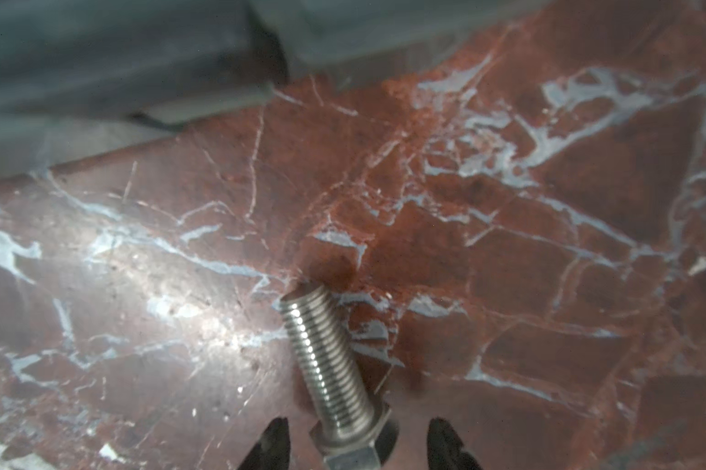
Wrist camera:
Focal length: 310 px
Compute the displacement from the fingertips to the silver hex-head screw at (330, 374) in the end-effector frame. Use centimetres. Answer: It needs 0.6 centimetres to the left, 2.1 centimetres up and 0.2 centimetres forward.
